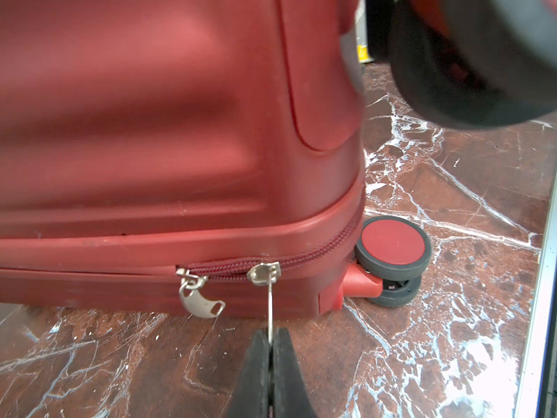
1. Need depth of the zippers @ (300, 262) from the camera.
110mm.
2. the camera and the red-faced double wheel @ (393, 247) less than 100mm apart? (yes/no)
No.
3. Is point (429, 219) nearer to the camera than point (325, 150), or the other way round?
Point (325, 150).
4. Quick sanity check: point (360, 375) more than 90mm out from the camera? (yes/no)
Yes.
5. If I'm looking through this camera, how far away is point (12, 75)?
68mm.
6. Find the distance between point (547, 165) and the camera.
270mm.
